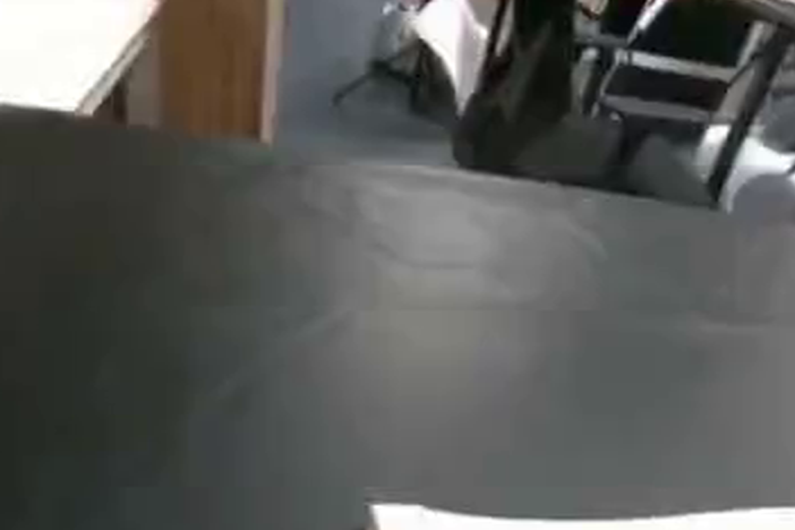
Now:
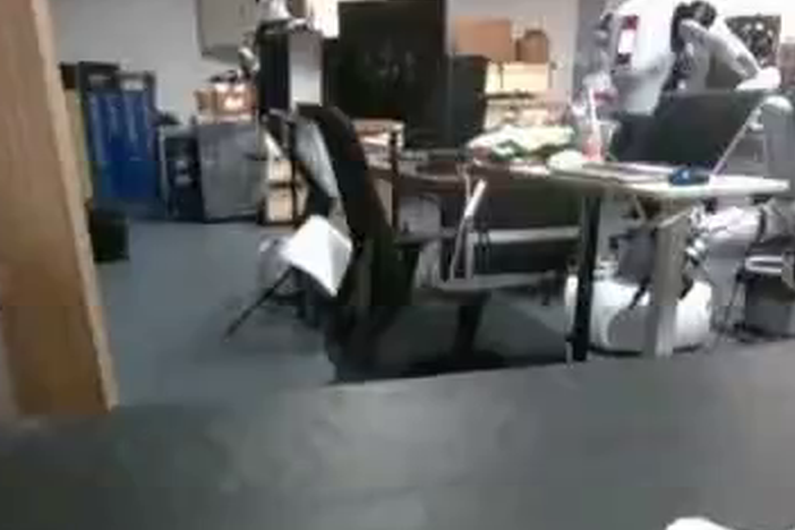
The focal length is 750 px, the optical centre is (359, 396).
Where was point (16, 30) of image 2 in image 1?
out of view
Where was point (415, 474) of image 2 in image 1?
[691, 310]
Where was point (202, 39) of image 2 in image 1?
out of view
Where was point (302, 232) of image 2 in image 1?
[434, 2]
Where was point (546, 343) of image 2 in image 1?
[691, 193]
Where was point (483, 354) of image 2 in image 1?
[628, 189]
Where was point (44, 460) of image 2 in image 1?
[284, 195]
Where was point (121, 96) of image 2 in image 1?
out of view
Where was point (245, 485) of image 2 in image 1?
[511, 276]
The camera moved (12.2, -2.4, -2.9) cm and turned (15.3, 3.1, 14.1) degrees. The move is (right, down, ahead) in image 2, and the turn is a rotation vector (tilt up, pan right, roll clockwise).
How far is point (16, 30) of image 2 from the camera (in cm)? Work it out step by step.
Match in image 1: out of view, so can't triangulate
Depth ≈ 85.5 cm
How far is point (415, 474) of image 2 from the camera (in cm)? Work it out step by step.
Match in image 1: (691, 310)
Lens distortion: small
Corrected for the turn = (691, 310) rotated by (-15.3, -3.1, -14.1) degrees = (636, 438)
Disparity in x = 636 - 415 = 221 px
Pixels from centre = 636 - 359 = 277 px
Depth = (focal length × move right - pixels from centre × move ahead) / disparity = (750 × 12.2 - 277 × (-2.9)) / 221 = (9150 - (-803.3)) / 221 = 9953.3 / 221 = 45.0 cm
